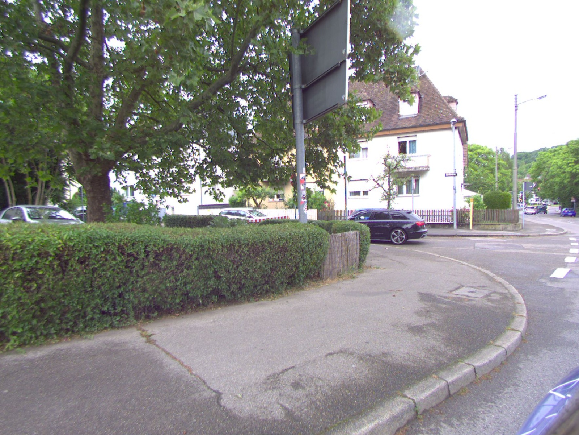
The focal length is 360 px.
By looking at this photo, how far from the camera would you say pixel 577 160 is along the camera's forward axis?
189 ft

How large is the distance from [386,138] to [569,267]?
62.1 ft

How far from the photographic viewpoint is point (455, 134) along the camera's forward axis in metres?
25.0

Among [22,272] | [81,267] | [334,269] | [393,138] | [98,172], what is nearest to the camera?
[22,272]

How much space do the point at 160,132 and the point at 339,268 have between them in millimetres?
4661

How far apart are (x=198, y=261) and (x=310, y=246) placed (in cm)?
203

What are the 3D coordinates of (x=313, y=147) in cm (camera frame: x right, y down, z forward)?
(72, -205, 1097)

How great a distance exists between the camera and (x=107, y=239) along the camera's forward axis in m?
3.58

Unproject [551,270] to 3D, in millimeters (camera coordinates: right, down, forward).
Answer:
(6437, 1242, 9188)

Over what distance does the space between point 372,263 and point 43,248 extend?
740 centimetres

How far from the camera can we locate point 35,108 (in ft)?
20.8

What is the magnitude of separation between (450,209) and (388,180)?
6132 mm

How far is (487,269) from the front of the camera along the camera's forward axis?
8686 mm

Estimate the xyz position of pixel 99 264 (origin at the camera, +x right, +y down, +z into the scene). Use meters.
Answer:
(-2.03, 0.48, 3.74)

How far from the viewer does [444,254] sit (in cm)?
1225

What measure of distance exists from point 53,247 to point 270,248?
2.82 meters

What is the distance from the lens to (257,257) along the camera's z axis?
203 inches

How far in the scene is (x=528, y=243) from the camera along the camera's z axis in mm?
15459

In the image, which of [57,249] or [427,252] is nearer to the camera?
[57,249]

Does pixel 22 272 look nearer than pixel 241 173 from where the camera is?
Yes

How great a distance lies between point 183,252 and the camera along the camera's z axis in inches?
169

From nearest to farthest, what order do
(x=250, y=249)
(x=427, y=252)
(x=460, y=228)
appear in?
(x=250, y=249)
(x=427, y=252)
(x=460, y=228)

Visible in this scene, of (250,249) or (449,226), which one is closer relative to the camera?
(250,249)
